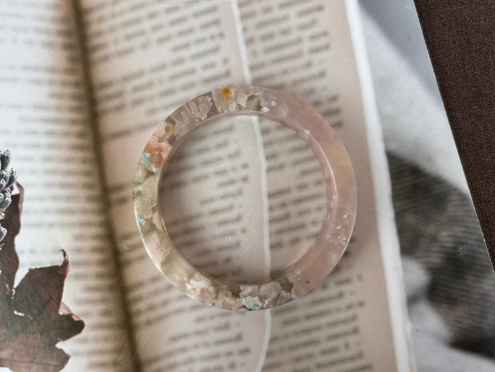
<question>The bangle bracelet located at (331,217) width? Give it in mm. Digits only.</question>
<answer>74</answer>
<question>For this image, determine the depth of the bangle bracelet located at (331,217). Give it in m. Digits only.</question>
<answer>0.26</answer>
